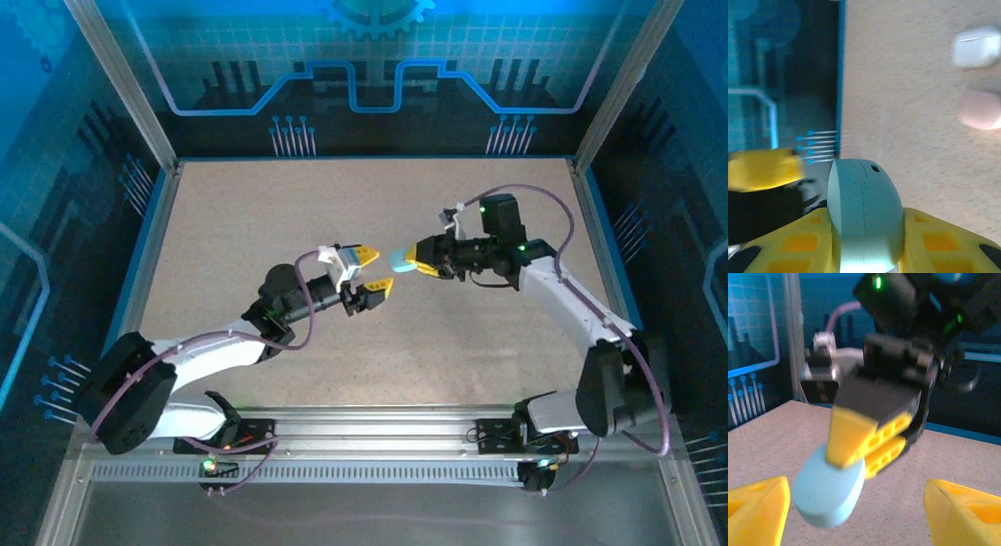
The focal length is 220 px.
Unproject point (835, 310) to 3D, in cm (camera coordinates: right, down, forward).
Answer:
(-9.1, -31.4, 69.3)

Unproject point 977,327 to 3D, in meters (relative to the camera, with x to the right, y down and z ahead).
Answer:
(0.103, -0.075, 0.205)

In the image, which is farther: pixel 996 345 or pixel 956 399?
pixel 956 399

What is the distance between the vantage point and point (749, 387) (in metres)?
0.66

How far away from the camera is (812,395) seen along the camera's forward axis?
233mm

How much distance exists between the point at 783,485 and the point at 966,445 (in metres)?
0.58

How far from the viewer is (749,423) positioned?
643mm

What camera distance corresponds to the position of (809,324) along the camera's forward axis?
0.75 metres

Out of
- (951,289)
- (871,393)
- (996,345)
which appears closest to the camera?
(871,393)

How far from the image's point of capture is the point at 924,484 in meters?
0.44

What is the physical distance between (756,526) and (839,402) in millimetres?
100

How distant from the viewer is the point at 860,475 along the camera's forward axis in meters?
0.14

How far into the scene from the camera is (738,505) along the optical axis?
0.216 feet

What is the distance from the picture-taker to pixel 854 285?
0.64 m

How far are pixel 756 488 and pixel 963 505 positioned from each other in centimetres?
6.8

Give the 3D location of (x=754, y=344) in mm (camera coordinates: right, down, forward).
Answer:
(-330, -193, 643)

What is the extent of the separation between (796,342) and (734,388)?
270 millimetres

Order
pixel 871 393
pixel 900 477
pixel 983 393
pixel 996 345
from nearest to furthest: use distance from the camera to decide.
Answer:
pixel 871 393 < pixel 900 477 < pixel 996 345 < pixel 983 393

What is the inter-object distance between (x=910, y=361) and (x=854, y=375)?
0.04m

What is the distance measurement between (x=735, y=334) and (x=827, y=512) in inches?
24.74

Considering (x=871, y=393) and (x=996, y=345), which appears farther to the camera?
(x=996, y=345)

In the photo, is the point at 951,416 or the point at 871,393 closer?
the point at 871,393

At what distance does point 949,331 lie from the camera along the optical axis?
8.95 inches
